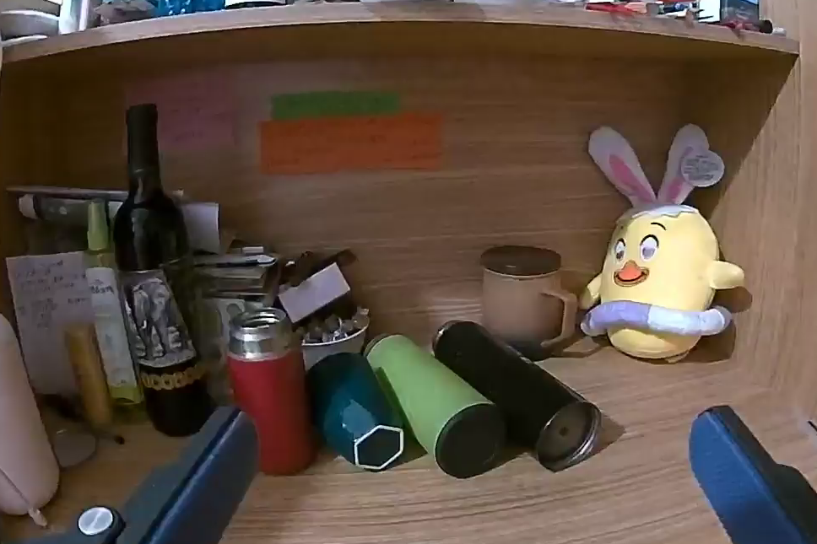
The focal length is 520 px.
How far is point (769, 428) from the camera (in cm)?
42.2
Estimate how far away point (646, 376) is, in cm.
54.4
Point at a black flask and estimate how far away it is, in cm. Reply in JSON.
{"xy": [518, 393], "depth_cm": 41.6}
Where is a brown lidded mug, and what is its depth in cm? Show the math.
Pixel: (524, 292)
Endpoints: (482, 302), (576, 299)
Size in the image = sqrt((576 - 482)^2 + (302 - 299)^2) = 94 px
Real size ≈ 10.7 cm
Distance from the camera = focal length * real size / size in the image = 520 * 10.7 / 94 = 59.2 cm
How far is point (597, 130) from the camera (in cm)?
61.6
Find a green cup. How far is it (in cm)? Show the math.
Pixel: (434, 401)
Endpoints: (409, 425), (462, 378)
Size in the image = sqrt((462 - 409)^2 + (425 - 378)^2) = 71 px
Real size ≈ 5.7 cm
Distance from the camera = focal length * real size / size in the image = 520 * 5.7 / 71 = 41.7 cm
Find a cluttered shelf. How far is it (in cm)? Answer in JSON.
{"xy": [392, 13], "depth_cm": 33.6}
